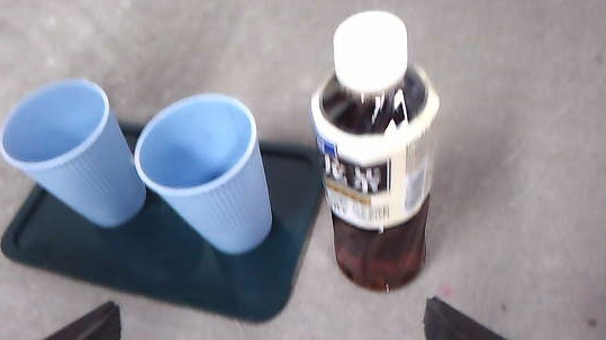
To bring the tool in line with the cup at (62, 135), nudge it left.
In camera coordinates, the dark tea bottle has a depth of 224 mm.
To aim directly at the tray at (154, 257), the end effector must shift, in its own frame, down.
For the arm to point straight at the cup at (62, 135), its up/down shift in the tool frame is 33 mm down.
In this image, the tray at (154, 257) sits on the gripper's left.
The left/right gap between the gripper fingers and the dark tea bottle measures 44 mm to the right.
